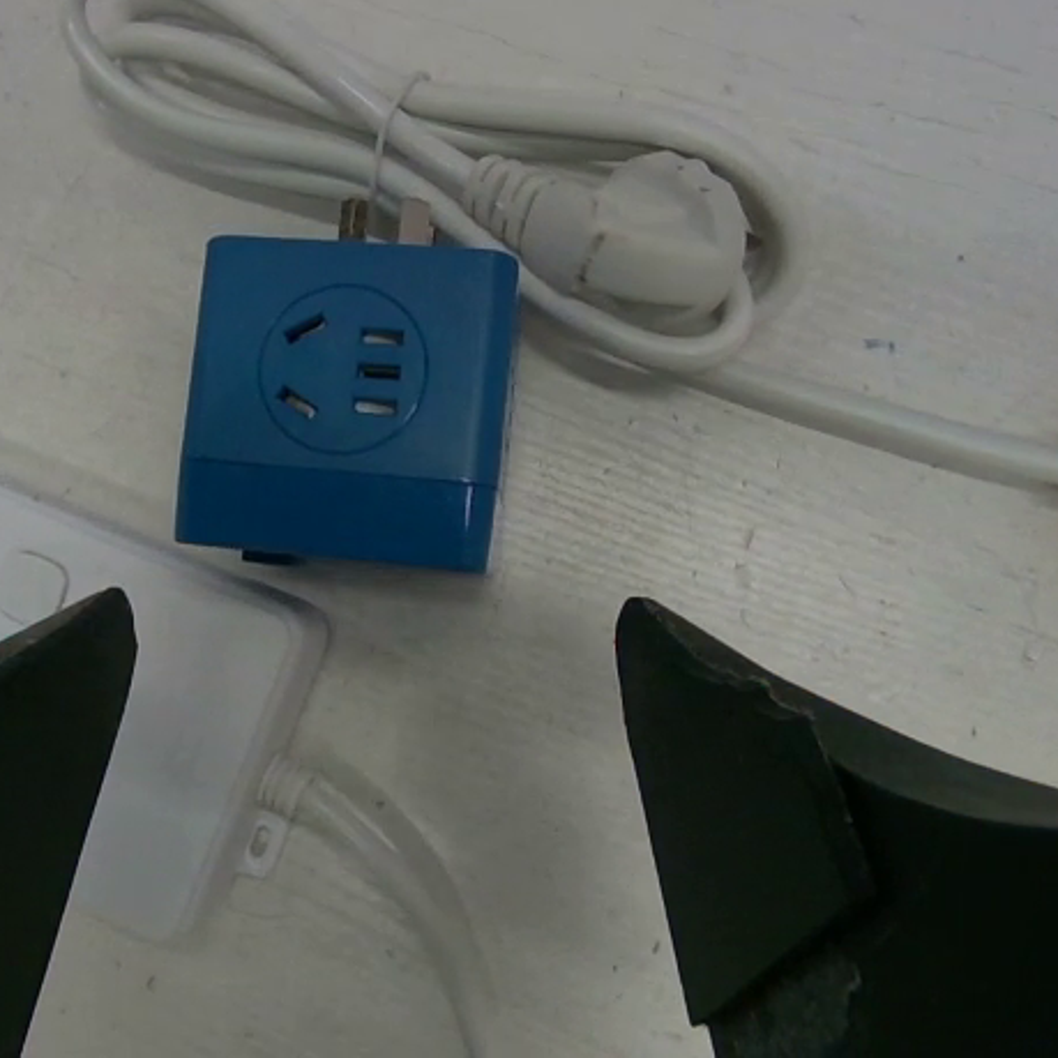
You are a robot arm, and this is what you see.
I'd like the distance from the camera to the blue cube plug.
Answer:
Approx. 16.3 cm
is the blue cube plug thinner than 4 cm across
True or false?
Answer:
False
